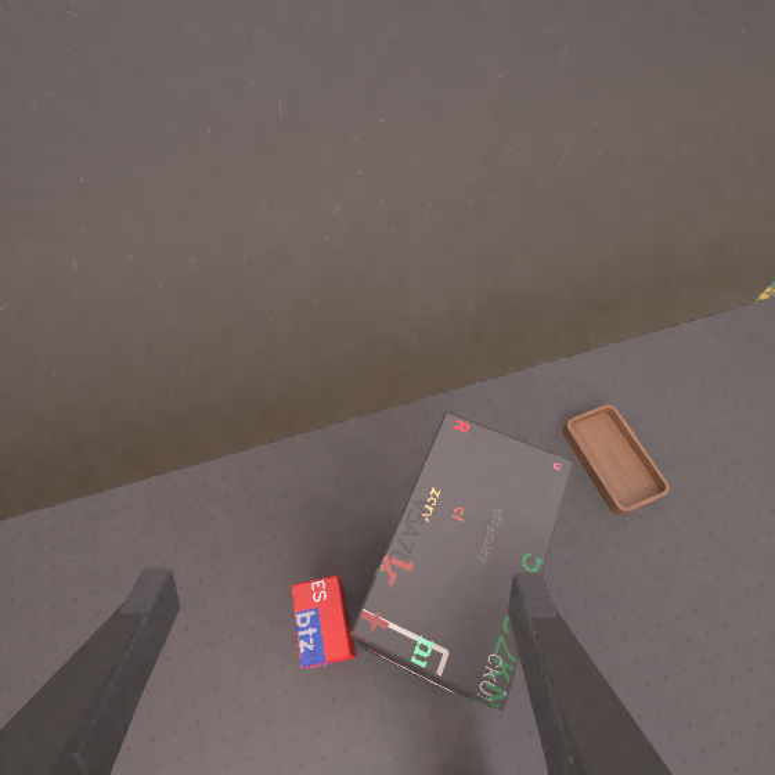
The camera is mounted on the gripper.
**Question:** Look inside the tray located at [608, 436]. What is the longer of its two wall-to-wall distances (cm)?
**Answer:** 6

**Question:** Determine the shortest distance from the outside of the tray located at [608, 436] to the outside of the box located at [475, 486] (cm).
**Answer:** 9

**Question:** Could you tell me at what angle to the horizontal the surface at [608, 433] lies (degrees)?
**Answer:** 0

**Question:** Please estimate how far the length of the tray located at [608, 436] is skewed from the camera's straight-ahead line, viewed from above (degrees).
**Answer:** 23

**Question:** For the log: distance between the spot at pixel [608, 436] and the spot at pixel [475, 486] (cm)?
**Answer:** 23

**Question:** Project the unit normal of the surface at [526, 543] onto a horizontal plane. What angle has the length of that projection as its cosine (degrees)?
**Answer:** 90

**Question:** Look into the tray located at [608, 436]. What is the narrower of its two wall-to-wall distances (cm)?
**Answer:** 3

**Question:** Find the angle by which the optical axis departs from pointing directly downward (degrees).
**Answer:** 29

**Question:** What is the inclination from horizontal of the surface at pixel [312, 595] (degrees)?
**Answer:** 0

